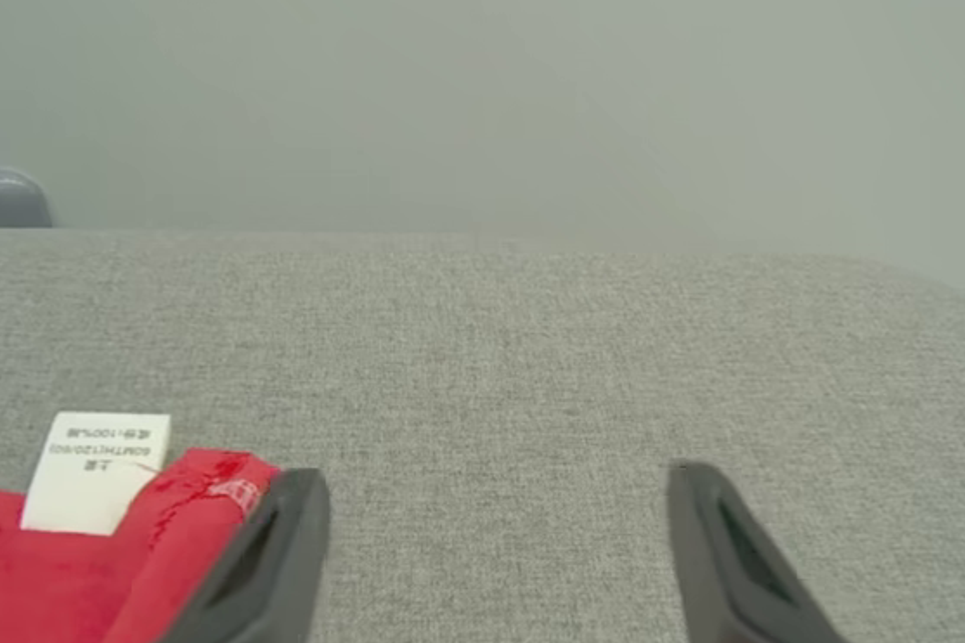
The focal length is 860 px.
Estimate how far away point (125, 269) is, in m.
0.29
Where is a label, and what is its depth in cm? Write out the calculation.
Pixel: (97, 467)
Edges: (37, 467), (152, 476)
Apparent span = √((152 - 37)² + (476 - 467)²) = 115 px
Real span ≈ 2.8 cm
Depth = focal length × real span / apparent span = 860 × 2.8 / 115 = 20.9 cm
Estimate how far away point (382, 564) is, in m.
0.20
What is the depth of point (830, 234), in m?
0.66
